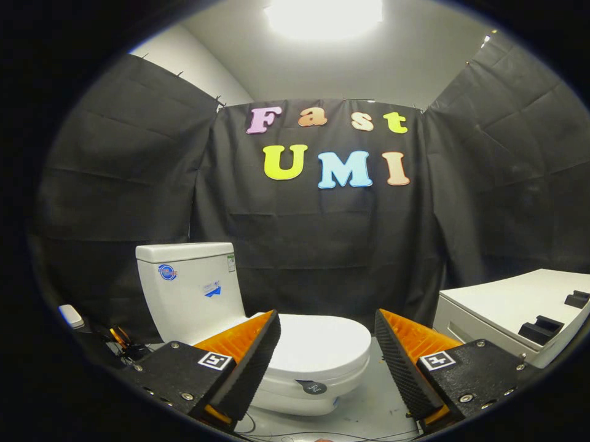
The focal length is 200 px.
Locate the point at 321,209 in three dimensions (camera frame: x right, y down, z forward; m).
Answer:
(0.156, -0.082, 1.179)

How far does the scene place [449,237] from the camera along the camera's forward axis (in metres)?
0.898

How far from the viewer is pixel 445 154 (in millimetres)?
968

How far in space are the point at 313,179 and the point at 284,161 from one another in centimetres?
23.9

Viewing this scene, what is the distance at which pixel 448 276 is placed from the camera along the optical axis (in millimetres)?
888

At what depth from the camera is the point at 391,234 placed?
109.0cm

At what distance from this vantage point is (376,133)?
1200mm

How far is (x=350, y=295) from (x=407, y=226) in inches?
23.35

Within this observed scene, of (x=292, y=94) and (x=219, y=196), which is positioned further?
(x=292, y=94)

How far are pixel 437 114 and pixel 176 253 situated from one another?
1.733 metres

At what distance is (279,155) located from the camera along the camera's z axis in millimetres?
1260

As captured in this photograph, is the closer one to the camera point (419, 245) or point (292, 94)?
point (419, 245)

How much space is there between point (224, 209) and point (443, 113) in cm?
168.9

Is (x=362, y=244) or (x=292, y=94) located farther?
(x=292, y=94)

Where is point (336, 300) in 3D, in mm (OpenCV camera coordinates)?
(232, 547, 1098)

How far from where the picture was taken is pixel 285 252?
3.871 feet

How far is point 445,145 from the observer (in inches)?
37.86
